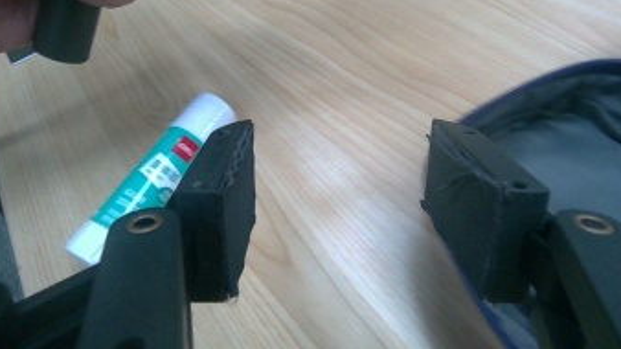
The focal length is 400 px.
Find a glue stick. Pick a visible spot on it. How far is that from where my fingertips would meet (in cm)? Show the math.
Where the fingertips would meet: at (339, 151), depth: about 11.2 cm
Glue stick: at (149, 184), depth: about 17.8 cm
Forward = object depth - fingertip depth = 17.8 - 11.2 = 6.6 cm
Right of the fingertips: about -7.9 cm
Down from the fingertips: about 1.9 cm
Total distance = sqrt(forward^2 + right^2 + down^2) = sqrt(6.6^2 + (-7.9)^2 + 1.9^2) = 10.5 cm
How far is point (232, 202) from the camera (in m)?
0.076
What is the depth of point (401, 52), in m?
0.252
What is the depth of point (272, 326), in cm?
15.2
